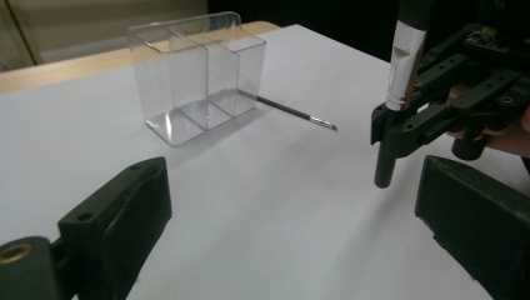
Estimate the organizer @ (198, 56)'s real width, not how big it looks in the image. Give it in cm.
13.1 cm

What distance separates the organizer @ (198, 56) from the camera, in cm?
23.2 cm

